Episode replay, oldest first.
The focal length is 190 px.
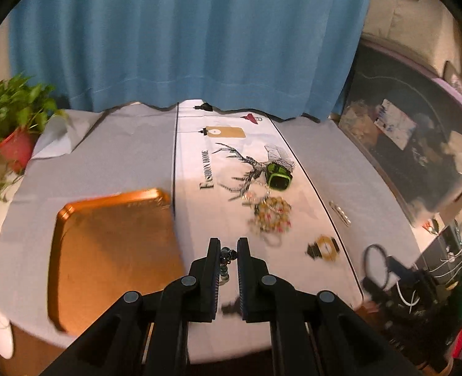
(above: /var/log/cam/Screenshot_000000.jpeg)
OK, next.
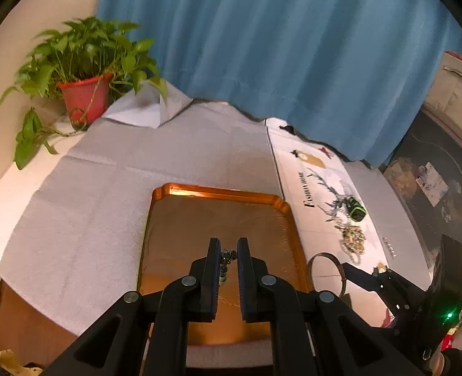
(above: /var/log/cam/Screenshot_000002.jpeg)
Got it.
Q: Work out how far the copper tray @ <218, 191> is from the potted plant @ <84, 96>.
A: Between the copper tray @ <218, 191> and the potted plant @ <84, 96>, the distance is 0.391 metres.
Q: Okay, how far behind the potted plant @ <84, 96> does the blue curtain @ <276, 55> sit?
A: The range offset of the blue curtain @ <276, 55> beyond the potted plant @ <84, 96> is 0.153 metres.
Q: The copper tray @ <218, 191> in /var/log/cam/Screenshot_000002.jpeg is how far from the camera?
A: Looking through the camera, the copper tray @ <218, 191> in /var/log/cam/Screenshot_000002.jpeg is about 0.346 metres away.
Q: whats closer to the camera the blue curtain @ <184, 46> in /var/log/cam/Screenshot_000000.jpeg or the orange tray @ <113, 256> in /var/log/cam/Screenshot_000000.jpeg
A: Measured from the camera, the closer of the blue curtain @ <184, 46> in /var/log/cam/Screenshot_000000.jpeg and the orange tray @ <113, 256> in /var/log/cam/Screenshot_000000.jpeg is the orange tray.
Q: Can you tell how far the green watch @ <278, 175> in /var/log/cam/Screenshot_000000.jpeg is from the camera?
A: The camera sees the green watch @ <278, 175> in /var/log/cam/Screenshot_000000.jpeg at a depth of 0.388 metres.
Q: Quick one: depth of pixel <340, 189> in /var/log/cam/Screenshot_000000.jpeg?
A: Pixel <340, 189> in /var/log/cam/Screenshot_000000.jpeg is at a depth of 0.449 metres.
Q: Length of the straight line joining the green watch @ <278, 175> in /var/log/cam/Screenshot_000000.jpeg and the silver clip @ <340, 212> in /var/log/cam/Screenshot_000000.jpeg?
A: From the green watch @ <278, 175> in /var/log/cam/Screenshot_000000.jpeg to the silver clip @ <340, 212> in /var/log/cam/Screenshot_000000.jpeg it is 0.180 metres.
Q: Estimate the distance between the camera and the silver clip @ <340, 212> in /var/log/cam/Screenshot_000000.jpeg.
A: Judging by eye, the silver clip @ <340, 212> in /var/log/cam/Screenshot_000000.jpeg is 0.394 metres from the camera.
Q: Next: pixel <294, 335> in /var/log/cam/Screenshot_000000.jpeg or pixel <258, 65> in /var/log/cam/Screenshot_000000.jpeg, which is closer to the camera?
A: Looking at pixel <294, 335> in /var/log/cam/Screenshot_000000.jpeg and pixel <258, 65> in /var/log/cam/Screenshot_000000.jpeg, what sits nearer the lens is pixel <294, 335> in /var/log/cam/Screenshot_000000.jpeg.
